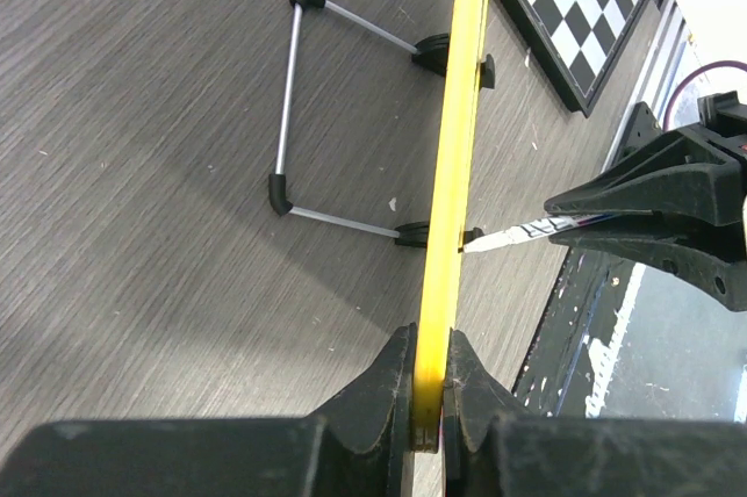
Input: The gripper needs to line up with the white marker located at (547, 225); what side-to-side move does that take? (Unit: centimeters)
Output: 6.7 centimeters to the right
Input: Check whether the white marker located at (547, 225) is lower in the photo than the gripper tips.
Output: No
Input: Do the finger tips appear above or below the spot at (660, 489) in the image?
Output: Above
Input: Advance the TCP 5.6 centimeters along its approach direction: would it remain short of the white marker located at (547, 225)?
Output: Yes
